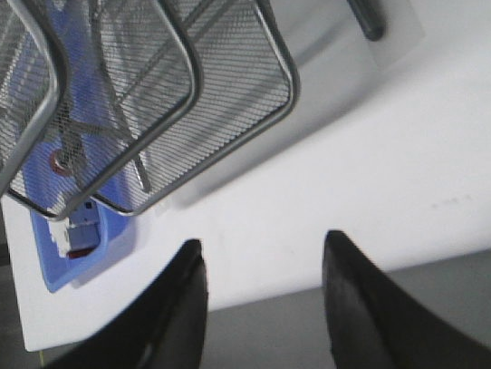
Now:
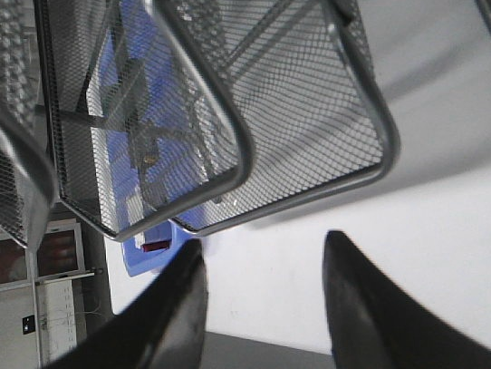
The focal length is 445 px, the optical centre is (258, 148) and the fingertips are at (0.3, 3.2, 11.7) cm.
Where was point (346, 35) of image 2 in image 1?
[261, 2]
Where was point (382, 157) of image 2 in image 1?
[289, 95]
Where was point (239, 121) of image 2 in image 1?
[192, 50]
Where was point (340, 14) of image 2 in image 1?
out of view
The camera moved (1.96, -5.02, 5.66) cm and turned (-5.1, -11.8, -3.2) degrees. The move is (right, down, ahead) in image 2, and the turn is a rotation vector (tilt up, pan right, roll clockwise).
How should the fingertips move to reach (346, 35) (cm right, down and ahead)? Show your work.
Same point in image 1: (261, 2)
Lens distortion: small
Without the rotation = (261, 2) rotated by (5.1, 11.8, 3.2) degrees = (366, -45)
Parallax in y = -45 − 35 = -80 px
Pixels from centre = -45 − 148 = -193 px
Depth = (focal length × move down − pixels from centre × move ahead) ÷ parallax = (445 × (-5.02) − (-193) × 5.66) ÷ (-80) = (-2233.9 − (-1092.38)) ÷ (-80) = -1141.52 ÷ (-80) = 14.3 cm
Right of the camera = (x − centre x) × depth ÷ focal length = (346 − 258) × 14.3 ÷ 445 = 2.8 cm
Down from the camera = (y − centre y) × depth ÷ focal length = (35 − 148) × 14.3 ÷ 445 = -3.6 cm
Offset = (right, down, depth) − fingertips = (2.8, -3.6, 14.3) − (0.3, 3.2, 11.7) = (2.5, -6.8, 2.6) cm
If I closed now, would that point be between the fingertips? no
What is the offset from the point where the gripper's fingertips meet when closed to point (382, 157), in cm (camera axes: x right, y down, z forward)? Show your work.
Same point in image 1: (289, 95)
Lens distortion: small
Without the rotation = (289, 95) rotated by (5.1, 11.8, 3.2) degrees = (389, 56)
Parallax in y = 56 − 157 = -101 px
Pixels from centre = 56 − 148 = -92 px
Depth = (focal length × move down − pixels from centre × move ahead) ÷ parallax = (445 × (-5.02) − (-92) × 5.66) ÷ (-101) = (-2233.9 − (-520.72)) ÷ (-101) = -1713.18 ÷ (-101) = 17.0 cm
Right of the camera = (x − centre x) × depth ÷ focal length = (382 − 258) × 17.0 ÷ 445 = 4.7 cm
Down from the camera = (y − centre y) × depth ÷ focal length = (157 − 148) × 17.0 ÷ 445 = 0.3 cm
Offset = (right, down, depth) − fingertips = (4.7, 0.3, 17.0) − (0.3, 3.2, 11.7) = (4.4, -2.9, 5.3) cm
If I closed now, would that point be between the fingertips? no
